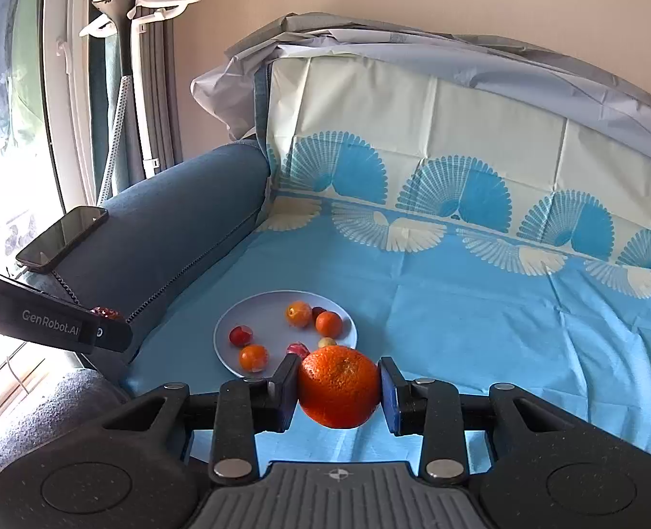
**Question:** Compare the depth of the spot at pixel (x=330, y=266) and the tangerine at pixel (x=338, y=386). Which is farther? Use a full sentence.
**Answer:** In terms of distance to the camera, between the spot at pixel (x=330, y=266) and the tangerine at pixel (x=338, y=386) the larger belongs to the spot at pixel (x=330, y=266).

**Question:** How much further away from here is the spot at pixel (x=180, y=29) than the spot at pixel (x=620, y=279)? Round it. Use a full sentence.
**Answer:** The spot at pixel (x=180, y=29) is farther from the camera than the spot at pixel (x=620, y=279) by 0.33 m.

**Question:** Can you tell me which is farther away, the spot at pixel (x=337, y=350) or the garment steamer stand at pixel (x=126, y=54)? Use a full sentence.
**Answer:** Seen from the camera, of the spot at pixel (x=337, y=350) and the garment steamer stand at pixel (x=126, y=54) the further one is the garment steamer stand at pixel (x=126, y=54).

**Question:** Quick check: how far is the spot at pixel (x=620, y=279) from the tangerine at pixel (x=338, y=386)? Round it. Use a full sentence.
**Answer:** A straight line from the spot at pixel (x=620, y=279) to the tangerine at pixel (x=338, y=386) would be 0.84 m long.

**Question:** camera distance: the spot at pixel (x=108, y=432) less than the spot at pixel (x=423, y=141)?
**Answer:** Yep.

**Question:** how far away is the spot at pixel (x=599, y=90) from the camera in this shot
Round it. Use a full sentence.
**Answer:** The range from the camera to the spot at pixel (x=599, y=90) is 0.58 m.

